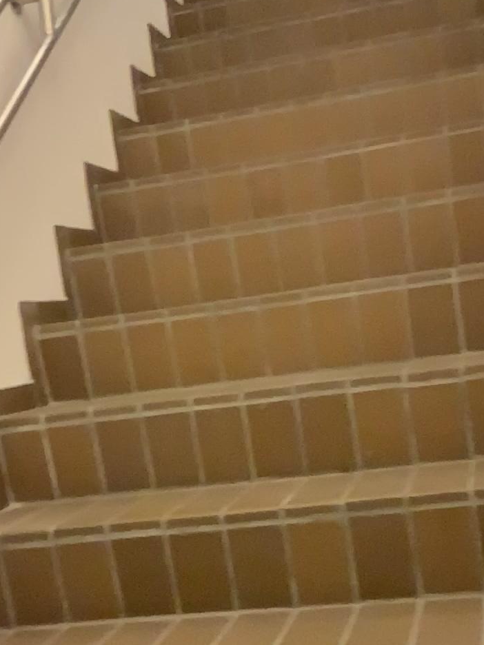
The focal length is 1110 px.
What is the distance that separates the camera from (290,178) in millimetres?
2919

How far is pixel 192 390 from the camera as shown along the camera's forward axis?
2220 mm

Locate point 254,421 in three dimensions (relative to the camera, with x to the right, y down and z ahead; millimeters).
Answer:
(24, 193, 2155)

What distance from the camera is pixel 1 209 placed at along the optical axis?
2.48m

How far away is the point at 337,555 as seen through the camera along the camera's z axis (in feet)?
6.07

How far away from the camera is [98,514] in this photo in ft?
6.59

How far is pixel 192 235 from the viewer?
2.84 m

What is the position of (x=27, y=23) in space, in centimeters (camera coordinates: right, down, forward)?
(-52, -72, 276)

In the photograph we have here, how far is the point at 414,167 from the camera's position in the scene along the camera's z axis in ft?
9.33

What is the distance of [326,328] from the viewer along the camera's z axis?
7.90ft

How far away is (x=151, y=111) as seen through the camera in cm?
351

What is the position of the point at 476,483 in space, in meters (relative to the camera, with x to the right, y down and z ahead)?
(0.39, 0.27, 1.82)

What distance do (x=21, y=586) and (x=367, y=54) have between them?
86.0 inches
